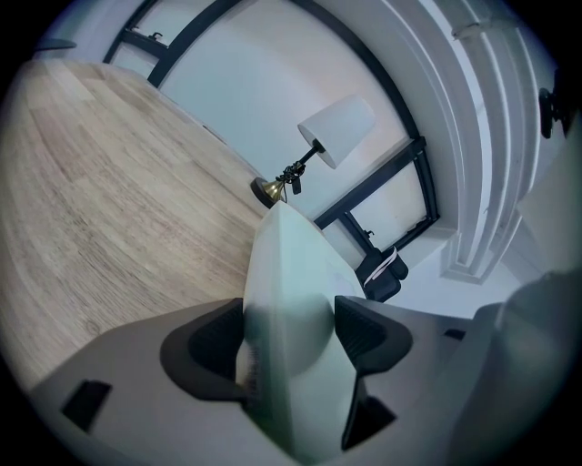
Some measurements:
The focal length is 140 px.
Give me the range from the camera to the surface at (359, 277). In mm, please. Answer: 1067
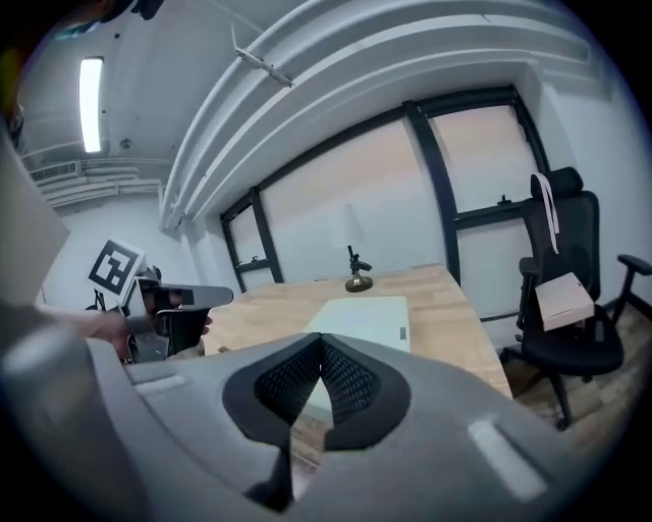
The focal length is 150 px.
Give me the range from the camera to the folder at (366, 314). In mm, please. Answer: 357
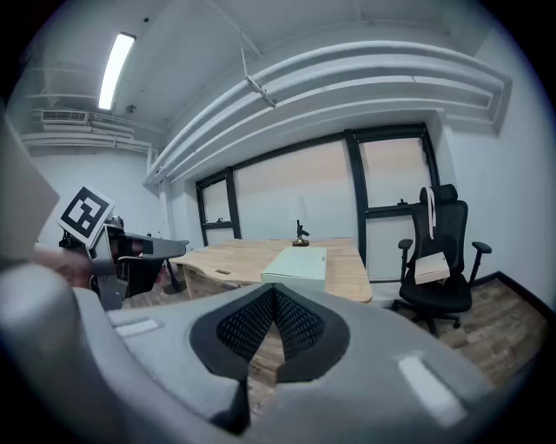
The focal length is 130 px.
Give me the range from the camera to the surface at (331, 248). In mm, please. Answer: 803
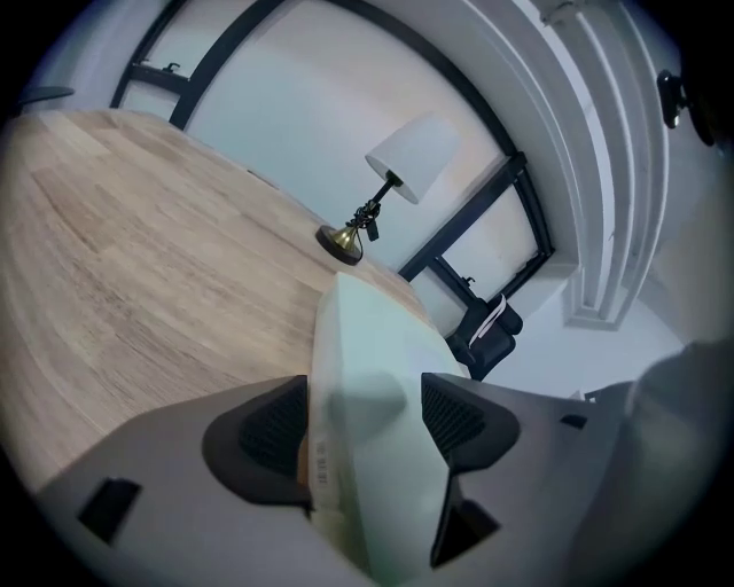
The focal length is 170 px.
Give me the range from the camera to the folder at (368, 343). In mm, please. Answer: 113
